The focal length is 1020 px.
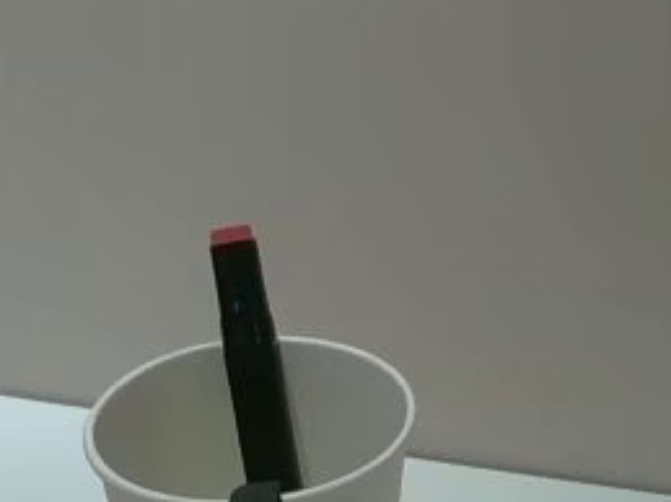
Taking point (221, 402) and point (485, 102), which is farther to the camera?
point (485, 102)

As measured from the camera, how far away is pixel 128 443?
0.314 metres

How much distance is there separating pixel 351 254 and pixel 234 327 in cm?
13.6

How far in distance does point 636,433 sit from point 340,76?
20.2cm

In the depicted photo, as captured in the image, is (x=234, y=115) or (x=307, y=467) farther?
(x=234, y=115)

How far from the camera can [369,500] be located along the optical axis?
27.7 centimetres

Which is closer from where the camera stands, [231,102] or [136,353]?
[231,102]

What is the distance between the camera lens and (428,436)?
1.578 ft

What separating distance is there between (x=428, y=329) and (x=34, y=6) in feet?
0.735

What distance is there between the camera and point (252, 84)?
1.443ft

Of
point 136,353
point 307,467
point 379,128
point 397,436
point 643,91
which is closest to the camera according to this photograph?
point 397,436

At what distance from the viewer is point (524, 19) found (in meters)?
0.386

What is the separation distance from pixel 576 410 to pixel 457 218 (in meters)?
0.103

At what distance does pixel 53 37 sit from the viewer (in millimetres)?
464

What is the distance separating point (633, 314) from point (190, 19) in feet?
0.737

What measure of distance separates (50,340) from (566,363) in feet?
0.852

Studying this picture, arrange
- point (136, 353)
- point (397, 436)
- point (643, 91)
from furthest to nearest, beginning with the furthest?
point (136, 353), point (643, 91), point (397, 436)

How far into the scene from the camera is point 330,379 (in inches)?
13.01

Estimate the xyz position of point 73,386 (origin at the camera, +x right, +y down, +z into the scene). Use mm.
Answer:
(-131, 68, 543)

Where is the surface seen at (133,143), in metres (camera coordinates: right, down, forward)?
(-0.090, -0.049, 0.473)

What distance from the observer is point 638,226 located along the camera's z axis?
15.90 inches

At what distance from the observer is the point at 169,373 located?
32.6 centimetres

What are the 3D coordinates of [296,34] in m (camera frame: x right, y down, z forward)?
(-0.015, -0.089, 0.423)
